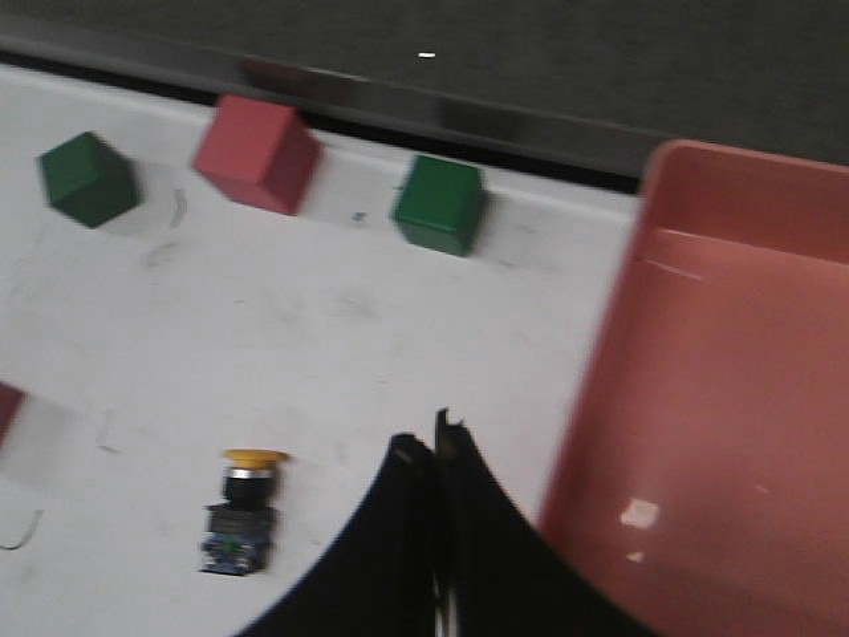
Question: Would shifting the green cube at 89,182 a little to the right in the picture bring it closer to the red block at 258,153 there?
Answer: Yes

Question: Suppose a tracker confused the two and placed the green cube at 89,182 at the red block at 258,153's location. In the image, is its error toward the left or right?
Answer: Right

